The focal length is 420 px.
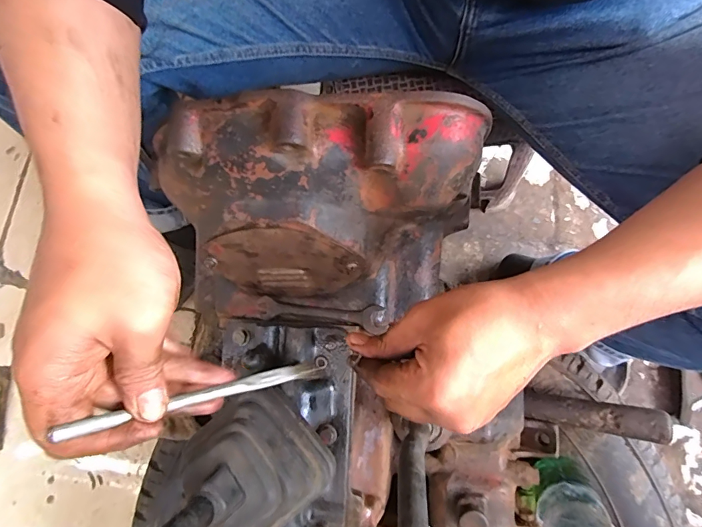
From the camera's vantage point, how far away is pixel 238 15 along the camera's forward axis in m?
0.35

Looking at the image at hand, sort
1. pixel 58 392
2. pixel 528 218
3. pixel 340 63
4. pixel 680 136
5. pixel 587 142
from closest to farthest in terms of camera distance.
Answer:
pixel 58 392
pixel 680 136
pixel 587 142
pixel 340 63
pixel 528 218

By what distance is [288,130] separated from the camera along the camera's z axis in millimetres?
314

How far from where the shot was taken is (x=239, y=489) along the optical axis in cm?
29.5

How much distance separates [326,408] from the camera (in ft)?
1.29

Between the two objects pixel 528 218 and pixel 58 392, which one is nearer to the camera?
pixel 58 392

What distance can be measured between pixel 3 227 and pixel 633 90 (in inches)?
39.12

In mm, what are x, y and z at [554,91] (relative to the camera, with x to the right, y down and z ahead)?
(182, -154, 372)

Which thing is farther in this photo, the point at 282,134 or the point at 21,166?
the point at 21,166

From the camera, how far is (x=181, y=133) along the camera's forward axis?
34.6 cm

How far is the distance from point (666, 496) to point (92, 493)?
80.9 centimetres

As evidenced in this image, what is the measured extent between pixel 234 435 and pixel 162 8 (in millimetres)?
325

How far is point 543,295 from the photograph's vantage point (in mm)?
246

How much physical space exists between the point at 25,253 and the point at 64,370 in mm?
748

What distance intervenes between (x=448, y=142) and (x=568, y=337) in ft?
0.53

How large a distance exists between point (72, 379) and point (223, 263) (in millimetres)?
214

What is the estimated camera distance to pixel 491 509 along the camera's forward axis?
0.41m

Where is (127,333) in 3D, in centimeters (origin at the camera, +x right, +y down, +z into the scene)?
(-10.8, 3.4, 20.4)

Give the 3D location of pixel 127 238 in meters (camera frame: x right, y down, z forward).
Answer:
(-0.112, -0.013, 0.212)

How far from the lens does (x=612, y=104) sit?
13.35 inches

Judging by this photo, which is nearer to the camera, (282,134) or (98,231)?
(98,231)

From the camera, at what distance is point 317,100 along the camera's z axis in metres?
0.32

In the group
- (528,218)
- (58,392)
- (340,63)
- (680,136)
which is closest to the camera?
(58,392)
